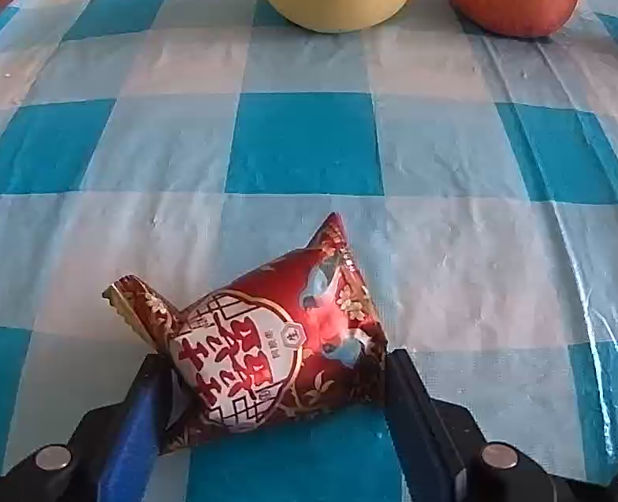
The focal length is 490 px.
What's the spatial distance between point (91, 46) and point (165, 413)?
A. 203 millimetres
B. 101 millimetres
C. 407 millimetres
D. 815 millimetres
A
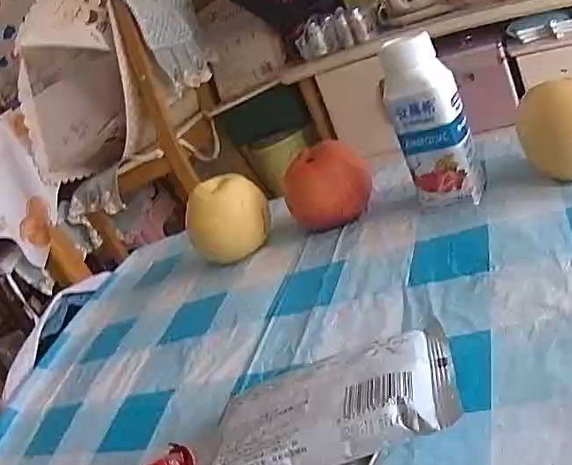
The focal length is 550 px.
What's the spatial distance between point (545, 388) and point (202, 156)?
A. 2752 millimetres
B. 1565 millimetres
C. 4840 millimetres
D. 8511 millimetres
B
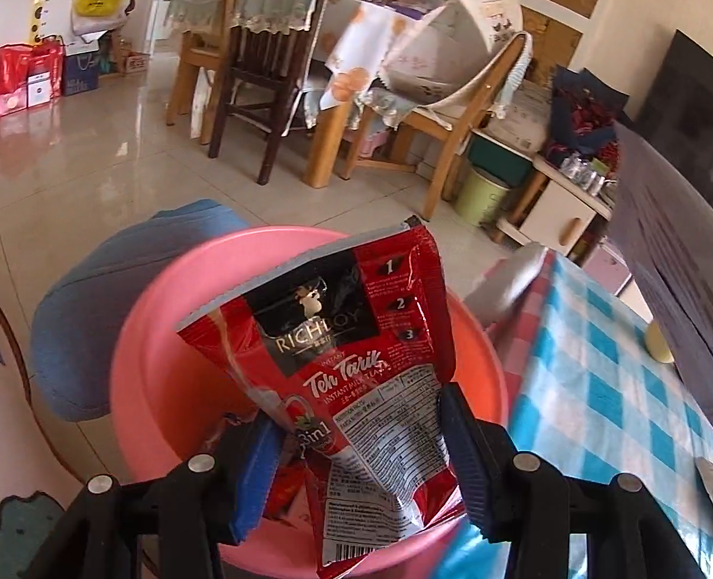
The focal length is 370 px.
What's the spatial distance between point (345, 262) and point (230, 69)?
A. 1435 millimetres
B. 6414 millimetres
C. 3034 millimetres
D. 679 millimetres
A
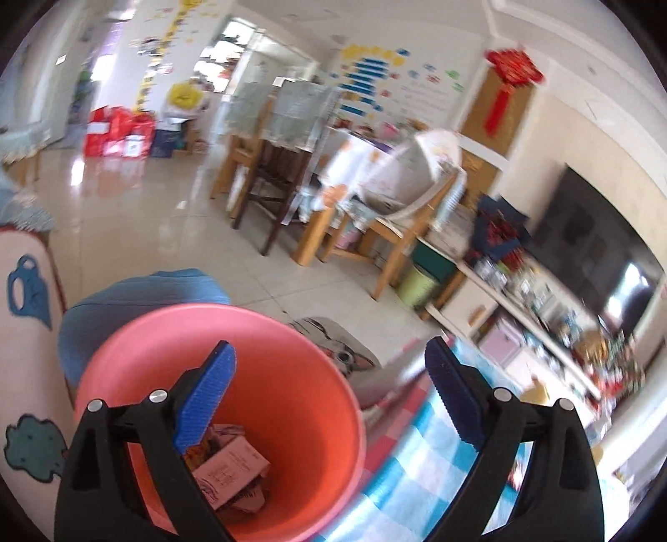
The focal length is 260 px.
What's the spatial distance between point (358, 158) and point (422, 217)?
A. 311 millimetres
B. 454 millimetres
B
